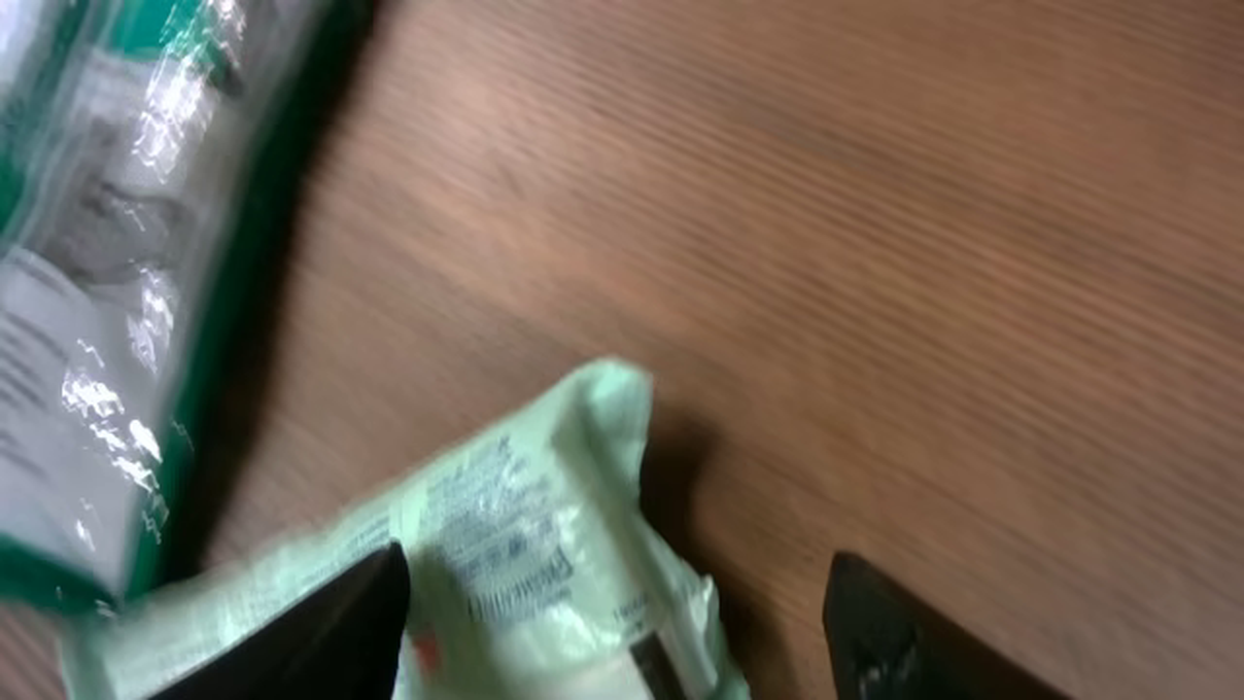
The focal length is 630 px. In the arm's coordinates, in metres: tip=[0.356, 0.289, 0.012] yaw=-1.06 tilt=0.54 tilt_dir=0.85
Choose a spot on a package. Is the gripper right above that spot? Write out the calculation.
Package: at (564, 611)
Going straight down, the gripper lands at: (614, 579)
Gap right in the image ≈ -0.006 m
Gap up in the image ≈ -0.003 m
Image right, in the arm's axes = (cos(yaw), sin(yaw)) = (cos(-1.06), sin(-1.06)) = (0.489, -0.872)
Image up, in the arm's axes = (-sin(yaw), cos(yaw)) = (0.872, 0.489)
Move = gap right · image right + gap up · image up = -0.006 · (0.489, -0.872) + (-0.003) · (0.872, 0.489) = (-0.006, 0.004) m
Goal = tip + move = (0.356, 0.289) + (-0.006, 0.004) = (0.350, 0.293) m
Distance to move = √((-0.006)² + 0.004²) = 0.007 m
Lined up (within 0.02 m)? 0.007 < 0.02, so yes
